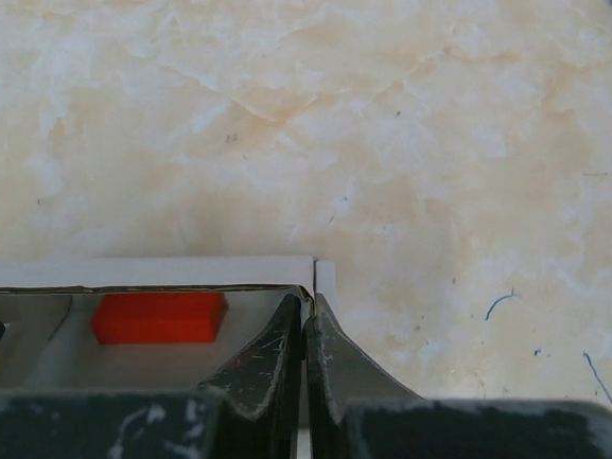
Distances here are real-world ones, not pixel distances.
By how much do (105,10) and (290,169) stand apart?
0.142 m

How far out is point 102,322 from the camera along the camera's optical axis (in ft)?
0.646

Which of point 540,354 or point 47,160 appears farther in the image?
point 47,160

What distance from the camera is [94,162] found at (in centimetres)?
23.7

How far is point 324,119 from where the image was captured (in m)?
0.240

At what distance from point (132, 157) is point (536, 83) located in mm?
216

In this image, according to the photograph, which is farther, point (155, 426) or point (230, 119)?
point (230, 119)

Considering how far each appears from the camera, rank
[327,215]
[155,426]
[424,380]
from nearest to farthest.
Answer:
[155,426] < [424,380] < [327,215]

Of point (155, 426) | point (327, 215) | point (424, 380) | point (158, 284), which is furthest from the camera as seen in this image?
point (327, 215)

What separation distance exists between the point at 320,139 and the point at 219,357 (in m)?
0.118

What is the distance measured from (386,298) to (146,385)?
0.384 feet

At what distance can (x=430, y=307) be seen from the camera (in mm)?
215

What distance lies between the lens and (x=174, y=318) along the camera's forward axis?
19.5 cm

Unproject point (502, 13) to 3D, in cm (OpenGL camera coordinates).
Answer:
(10.9, 12.1, -25.4)

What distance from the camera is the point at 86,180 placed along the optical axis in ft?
0.771

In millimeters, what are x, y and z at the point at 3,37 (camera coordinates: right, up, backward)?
(-167, 106, -257)

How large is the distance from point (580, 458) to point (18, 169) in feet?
0.885

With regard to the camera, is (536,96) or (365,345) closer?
(365,345)

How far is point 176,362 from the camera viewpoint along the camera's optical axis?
0.678ft

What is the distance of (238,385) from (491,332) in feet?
0.551

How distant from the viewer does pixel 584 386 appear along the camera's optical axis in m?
0.204

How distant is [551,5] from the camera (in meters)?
0.254

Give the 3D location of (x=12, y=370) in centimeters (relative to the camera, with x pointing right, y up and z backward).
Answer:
(-13.4, -6.4, -20.9)
